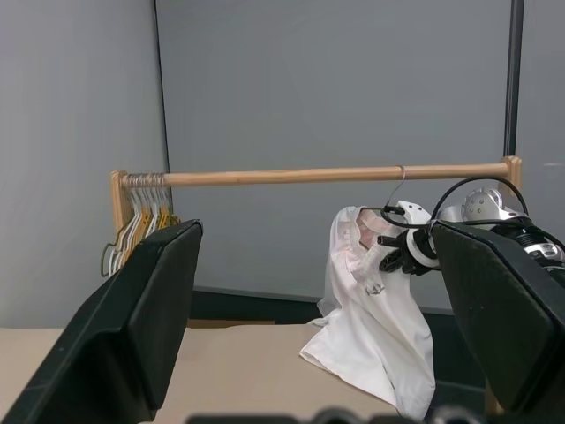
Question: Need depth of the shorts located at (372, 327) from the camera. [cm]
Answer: 58.5 cm

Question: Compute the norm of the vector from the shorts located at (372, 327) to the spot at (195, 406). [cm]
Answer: 30.3 cm

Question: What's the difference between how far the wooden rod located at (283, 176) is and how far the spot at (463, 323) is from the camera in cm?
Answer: 63.1 cm

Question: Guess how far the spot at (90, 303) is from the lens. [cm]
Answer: 6.9 cm

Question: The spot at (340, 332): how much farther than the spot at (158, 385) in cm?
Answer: 54.8 cm

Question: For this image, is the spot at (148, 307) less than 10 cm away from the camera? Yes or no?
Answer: Yes

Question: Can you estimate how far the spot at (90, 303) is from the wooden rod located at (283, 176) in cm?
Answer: 65.7 cm

